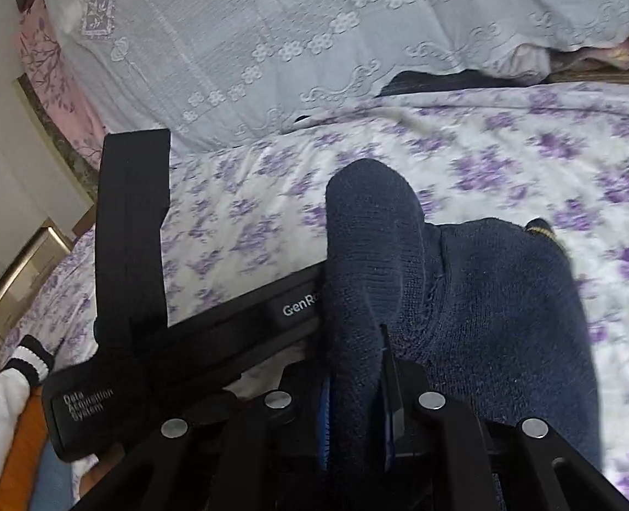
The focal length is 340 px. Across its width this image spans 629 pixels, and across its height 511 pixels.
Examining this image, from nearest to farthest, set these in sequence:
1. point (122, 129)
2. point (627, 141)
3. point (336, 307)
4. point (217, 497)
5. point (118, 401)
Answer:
point (217, 497) → point (118, 401) → point (336, 307) → point (627, 141) → point (122, 129)

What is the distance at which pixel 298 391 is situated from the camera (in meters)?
0.086

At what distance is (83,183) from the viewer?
1371mm

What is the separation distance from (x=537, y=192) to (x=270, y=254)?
281mm

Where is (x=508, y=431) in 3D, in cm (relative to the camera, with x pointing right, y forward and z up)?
(4.7, 6.6, -4.5)

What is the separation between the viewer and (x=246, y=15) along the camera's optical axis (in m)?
0.515

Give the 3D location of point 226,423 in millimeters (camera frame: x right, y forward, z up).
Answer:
(-21, 70, -39)

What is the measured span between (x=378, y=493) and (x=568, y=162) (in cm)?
34.1

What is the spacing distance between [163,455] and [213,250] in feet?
1.273

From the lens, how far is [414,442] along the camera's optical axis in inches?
2.62

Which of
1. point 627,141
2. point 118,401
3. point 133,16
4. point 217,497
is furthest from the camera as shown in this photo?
point 133,16

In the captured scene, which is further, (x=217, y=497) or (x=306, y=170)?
(x=306, y=170)

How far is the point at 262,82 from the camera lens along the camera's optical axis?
24.51 inches

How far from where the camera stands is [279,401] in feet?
0.261

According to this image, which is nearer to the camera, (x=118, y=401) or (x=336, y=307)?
(x=118, y=401)

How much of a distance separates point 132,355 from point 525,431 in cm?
10.3

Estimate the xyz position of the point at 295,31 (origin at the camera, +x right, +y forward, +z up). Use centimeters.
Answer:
(-4.7, 51.8, 40.6)

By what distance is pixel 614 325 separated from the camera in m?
0.155

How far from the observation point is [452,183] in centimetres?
33.4

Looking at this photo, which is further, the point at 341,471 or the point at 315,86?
the point at 315,86

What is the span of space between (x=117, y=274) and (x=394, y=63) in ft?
1.867

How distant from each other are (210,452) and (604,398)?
0.681 feet

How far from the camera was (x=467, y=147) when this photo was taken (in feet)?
1.130
